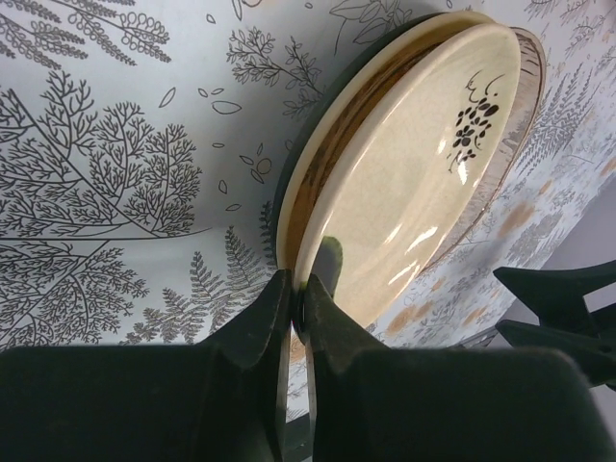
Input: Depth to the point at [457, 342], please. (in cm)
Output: 62.7
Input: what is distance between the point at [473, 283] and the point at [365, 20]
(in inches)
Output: 16.0
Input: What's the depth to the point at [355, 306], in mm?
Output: 204
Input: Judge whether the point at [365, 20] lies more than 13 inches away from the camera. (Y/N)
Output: N
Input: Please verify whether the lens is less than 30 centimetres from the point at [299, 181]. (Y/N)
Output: Y
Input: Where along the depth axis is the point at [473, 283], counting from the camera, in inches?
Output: 18.6
